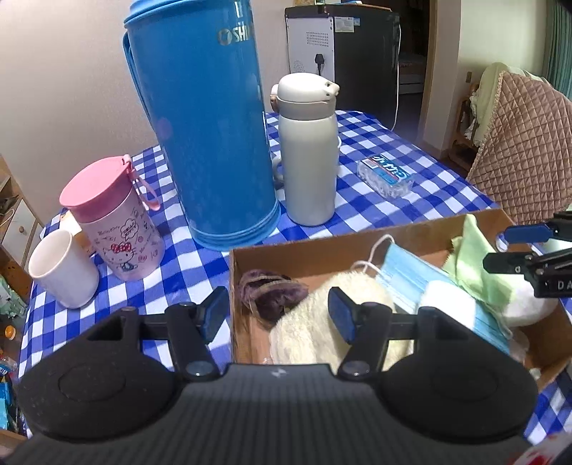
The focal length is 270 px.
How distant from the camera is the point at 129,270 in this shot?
0.294 meters

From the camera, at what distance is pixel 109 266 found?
28.9cm

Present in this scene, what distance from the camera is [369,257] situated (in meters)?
0.276

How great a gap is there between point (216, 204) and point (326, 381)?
0.259 m

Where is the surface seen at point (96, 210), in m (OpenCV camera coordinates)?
(-0.189, -0.017, 0.230)

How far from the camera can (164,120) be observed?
224mm

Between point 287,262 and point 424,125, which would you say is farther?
point 424,125

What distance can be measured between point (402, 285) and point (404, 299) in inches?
0.46

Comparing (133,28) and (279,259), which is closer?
(133,28)

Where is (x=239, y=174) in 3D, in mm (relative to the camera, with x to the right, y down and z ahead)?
(-42, -56, 279)

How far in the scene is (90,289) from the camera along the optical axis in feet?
0.926

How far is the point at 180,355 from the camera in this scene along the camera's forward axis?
2.59 inches

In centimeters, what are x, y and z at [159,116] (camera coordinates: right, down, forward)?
(-11.4, -10.6, 22.3)

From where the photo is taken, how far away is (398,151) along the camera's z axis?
1.561 feet

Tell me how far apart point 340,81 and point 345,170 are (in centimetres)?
45.9

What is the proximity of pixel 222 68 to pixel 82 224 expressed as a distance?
0.219 m

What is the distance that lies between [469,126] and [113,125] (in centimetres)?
223.5

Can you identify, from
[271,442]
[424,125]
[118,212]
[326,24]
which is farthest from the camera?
[424,125]

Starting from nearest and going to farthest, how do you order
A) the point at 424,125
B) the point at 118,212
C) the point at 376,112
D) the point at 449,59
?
1. the point at 118,212
2. the point at 376,112
3. the point at 449,59
4. the point at 424,125

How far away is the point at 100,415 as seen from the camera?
36mm

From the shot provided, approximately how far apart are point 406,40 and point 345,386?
3.988 metres

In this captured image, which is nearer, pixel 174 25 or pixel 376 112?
pixel 174 25

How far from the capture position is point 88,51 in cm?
56.8
